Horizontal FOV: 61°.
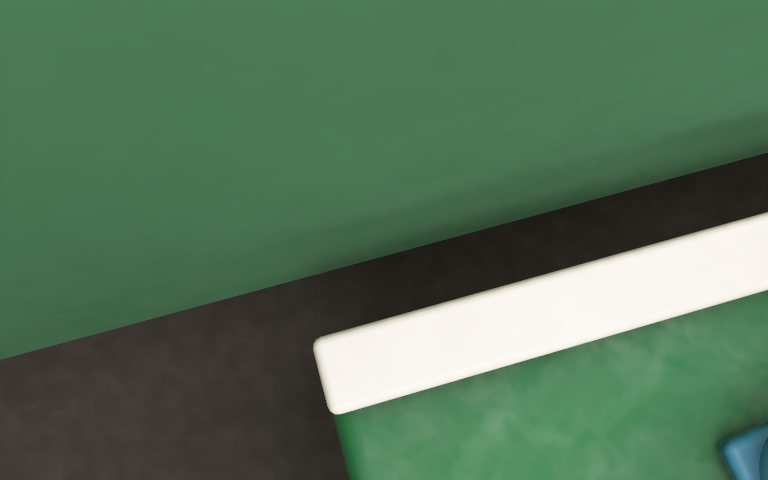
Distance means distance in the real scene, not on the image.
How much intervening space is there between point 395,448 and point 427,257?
811 mm

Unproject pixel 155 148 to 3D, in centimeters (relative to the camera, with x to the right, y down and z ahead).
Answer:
(-10.6, -4.3, 30.2)

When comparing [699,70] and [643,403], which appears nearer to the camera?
[699,70]

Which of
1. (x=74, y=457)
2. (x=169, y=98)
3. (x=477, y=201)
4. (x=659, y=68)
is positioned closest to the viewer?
(x=169, y=98)

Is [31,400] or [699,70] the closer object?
[699,70]

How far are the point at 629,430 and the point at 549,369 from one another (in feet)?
0.251

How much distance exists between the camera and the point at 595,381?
518 mm

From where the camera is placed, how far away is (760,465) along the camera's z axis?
48.6 centimetres

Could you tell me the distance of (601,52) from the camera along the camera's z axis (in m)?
0.337

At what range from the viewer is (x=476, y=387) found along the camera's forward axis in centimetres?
51.4

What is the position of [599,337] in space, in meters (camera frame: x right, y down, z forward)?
(0.166, 0.075, 0.500)

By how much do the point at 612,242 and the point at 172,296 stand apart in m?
0.983

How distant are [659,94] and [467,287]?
0.880 m

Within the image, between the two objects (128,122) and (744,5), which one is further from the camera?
(744,5)

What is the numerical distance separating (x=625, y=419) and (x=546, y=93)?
0.283m

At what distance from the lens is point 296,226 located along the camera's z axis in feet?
1.587

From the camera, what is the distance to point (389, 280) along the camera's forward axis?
1.285 meters

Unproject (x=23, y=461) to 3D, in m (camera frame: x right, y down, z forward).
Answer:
(-0.659, 0.405, 1.186)

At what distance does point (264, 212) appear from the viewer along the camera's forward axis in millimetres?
433

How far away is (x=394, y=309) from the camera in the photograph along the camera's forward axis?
1.271 meters

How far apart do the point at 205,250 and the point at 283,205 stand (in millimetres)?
86

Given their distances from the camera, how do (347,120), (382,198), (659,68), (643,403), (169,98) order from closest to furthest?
(169,98) → (347,120) → (659,68) → (382,198) → (643,403)

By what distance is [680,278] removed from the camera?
50.9cm
